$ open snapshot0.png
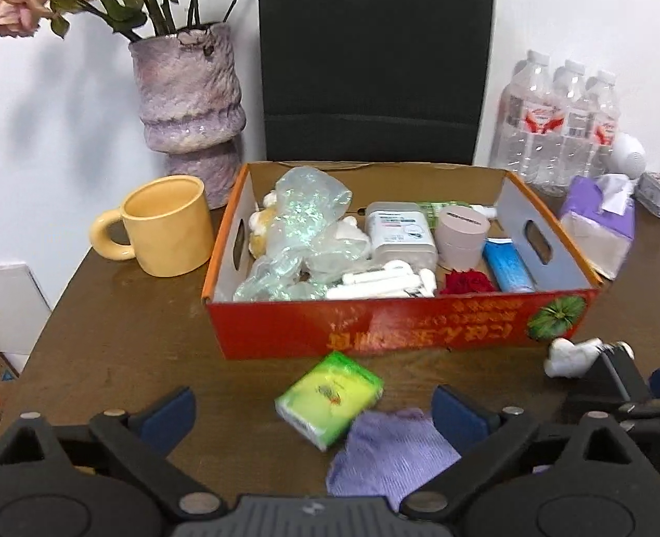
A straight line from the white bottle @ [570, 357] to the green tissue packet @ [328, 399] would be 20.4 centimetres long.
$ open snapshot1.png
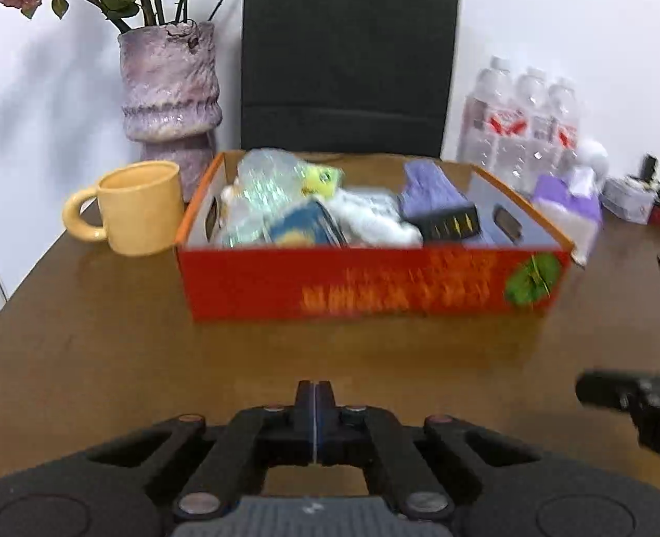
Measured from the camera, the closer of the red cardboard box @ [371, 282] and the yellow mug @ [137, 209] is the red cardboard box.
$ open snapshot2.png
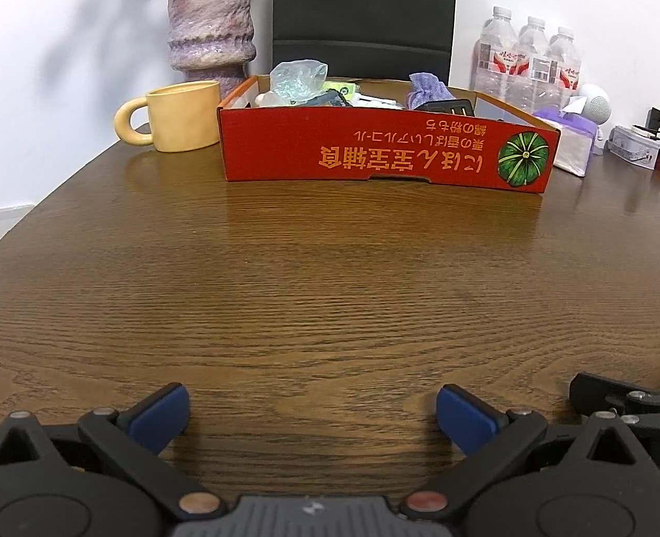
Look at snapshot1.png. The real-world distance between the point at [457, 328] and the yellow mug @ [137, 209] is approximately 31.1 centimetres.
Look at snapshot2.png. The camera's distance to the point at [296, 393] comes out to 15.7 centimetres.
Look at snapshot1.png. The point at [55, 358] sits 24.0 centimetres from the camera.
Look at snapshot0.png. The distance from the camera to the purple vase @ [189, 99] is 38.2 centimetres.
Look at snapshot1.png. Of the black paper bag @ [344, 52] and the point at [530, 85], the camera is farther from the point at [530, 85].
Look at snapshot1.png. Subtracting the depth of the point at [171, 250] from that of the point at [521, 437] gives -16.7 centimetres.
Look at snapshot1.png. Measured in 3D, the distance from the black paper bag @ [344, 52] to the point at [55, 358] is 41.8 centimetres.
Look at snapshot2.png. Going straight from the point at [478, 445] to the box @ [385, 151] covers 27.6 centimetres.
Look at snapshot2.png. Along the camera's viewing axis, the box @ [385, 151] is 33.1 centimetres out.
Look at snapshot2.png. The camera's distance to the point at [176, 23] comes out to 44.0 centimetres.
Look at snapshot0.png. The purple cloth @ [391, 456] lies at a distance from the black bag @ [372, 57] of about 37.0 centimetres.
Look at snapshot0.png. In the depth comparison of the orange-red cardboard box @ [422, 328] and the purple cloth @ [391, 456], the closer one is the purple cloth.
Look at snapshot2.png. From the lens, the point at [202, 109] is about 41.1 centimetres away.
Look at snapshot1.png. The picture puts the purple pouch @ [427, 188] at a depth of 37.4 centimetres.
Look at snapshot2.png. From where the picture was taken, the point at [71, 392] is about 14.5 centimetres away.
